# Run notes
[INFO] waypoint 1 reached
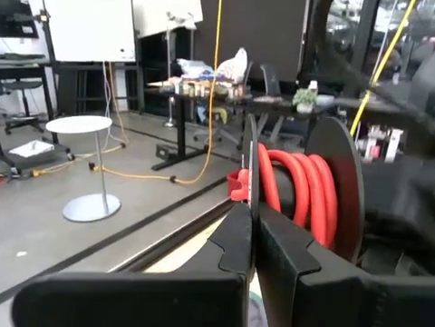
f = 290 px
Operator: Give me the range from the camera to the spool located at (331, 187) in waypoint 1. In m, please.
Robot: 0.12 metres
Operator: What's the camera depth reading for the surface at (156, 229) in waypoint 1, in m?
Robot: 2.05 metres
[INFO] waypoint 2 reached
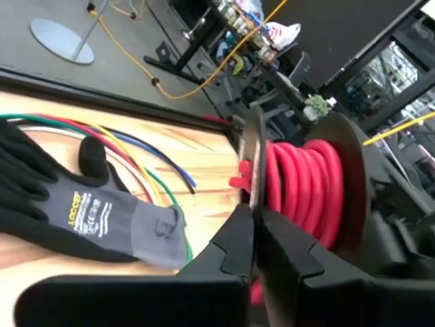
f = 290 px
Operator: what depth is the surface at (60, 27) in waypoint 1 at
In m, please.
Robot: 3.63 metres
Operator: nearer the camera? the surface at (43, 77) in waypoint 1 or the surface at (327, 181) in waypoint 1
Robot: the surface at (327, 181) in waypoint 1
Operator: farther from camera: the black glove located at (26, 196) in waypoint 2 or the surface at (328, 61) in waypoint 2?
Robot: the surface at (328, 61) in waypoint 2
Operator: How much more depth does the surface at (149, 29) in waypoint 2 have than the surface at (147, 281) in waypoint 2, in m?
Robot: 3.49 metres
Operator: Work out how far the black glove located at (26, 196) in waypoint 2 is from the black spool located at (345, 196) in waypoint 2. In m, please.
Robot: 0.25 metres
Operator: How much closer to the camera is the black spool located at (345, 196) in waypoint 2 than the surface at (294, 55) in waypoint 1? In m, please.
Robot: 3.14 metres
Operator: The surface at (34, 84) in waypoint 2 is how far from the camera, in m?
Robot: 0.33 metres
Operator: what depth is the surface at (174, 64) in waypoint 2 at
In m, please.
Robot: 3.23 metres
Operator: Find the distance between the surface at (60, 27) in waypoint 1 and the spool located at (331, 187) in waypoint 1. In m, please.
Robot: 4.39 metres
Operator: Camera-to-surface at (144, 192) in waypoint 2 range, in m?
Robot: 0.37 metres
